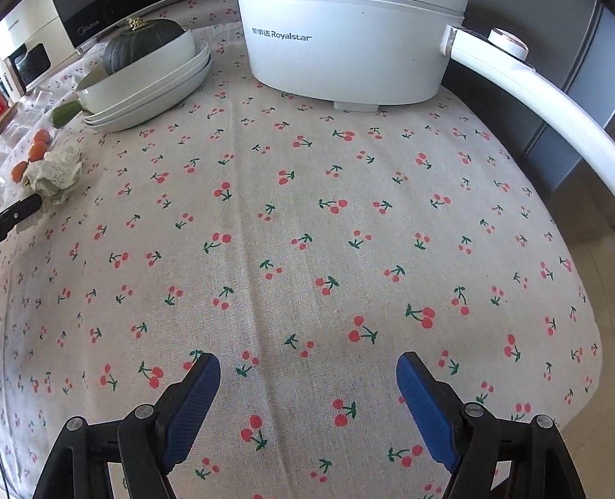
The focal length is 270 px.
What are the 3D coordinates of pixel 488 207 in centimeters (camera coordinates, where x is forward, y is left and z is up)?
(17.2, -13.7, 3.7)

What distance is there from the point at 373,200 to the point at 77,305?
229 mm

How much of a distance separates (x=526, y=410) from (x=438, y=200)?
0.15 meters

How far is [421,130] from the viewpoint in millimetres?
214

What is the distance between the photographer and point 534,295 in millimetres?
136

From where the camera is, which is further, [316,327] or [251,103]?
[251,103]

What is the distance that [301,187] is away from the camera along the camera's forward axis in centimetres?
18.0

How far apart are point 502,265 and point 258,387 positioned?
0.17 meters

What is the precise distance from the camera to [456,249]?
155 millimetres

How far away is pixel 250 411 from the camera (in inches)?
4.40

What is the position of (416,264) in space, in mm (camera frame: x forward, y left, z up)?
(150, -64, -8)

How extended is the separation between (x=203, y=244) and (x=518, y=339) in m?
0.21

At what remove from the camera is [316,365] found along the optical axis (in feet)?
0.40

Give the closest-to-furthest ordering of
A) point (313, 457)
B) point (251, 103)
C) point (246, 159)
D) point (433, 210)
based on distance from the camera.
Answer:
point (313, 457) → point (433, 210) → point (246, 159) → point (251, 103)

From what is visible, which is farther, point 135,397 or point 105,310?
point 105,310

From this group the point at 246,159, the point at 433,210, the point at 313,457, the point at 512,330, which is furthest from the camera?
the point at 246,159

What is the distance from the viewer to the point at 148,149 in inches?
8.43

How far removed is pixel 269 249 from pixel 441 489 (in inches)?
6.64

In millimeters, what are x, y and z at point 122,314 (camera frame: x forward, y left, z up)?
(138, 117, -37)

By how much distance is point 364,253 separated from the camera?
0.15 m

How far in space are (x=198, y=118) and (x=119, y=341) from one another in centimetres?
21.0

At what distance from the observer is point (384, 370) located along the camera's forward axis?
0.397 ft

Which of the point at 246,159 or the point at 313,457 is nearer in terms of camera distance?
the point at 313,457
